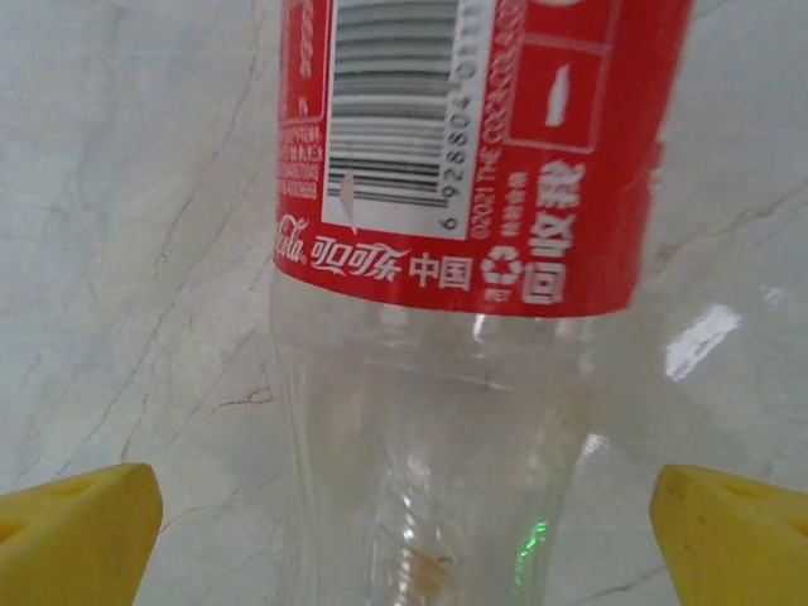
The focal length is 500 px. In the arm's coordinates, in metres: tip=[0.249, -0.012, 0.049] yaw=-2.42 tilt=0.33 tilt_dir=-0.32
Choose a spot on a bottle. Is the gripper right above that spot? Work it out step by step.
Bottle: at (470, 152)
Where the gripper would land: (429, 414)
Error right in the picture ≈ 0.013 m
Error up in the picture ≈ 0.058 m
Picture right, in the arm's axes = (cos(yaw), sin(yaw)) = (cos(-2.42), sin(-2.42)) = (-0.751, -0.661)
Picture up, in the arm's axes = (-sin(yaw), cos(yaw)) = (0.661, -0.751)
Move = error right × picture right + error up × picture up = 0.013 × (-0.751, -0.661) + 0.058 × (0.661, -0.751) = (0.029, -0.052) m
New position = tip + move = (0.249, -0.012) + (0.029, -0.052) = (0.278, -0.064) m
Length of the move = √(0.029² + (-0.052)²) = 0.060 m
Lined up (within 0.02 m)? 0.060 ≥ 0.02, so no
